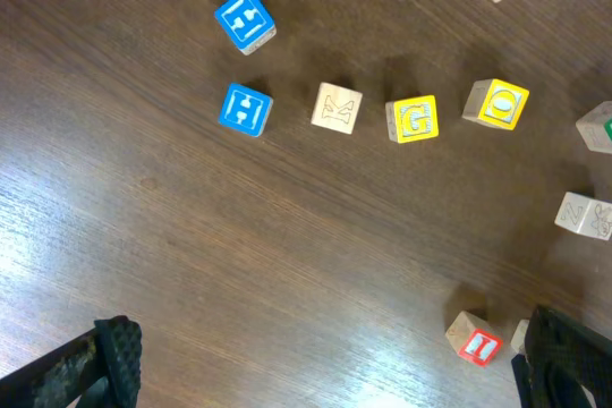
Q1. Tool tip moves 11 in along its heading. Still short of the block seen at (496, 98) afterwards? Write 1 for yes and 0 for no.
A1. 0

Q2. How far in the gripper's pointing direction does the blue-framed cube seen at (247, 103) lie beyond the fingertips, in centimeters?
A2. 19

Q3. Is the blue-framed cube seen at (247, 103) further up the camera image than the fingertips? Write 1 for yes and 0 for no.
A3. 1

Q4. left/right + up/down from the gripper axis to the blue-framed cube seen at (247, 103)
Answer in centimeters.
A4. 5 to the left / 2 up

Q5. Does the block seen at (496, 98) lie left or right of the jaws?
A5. right

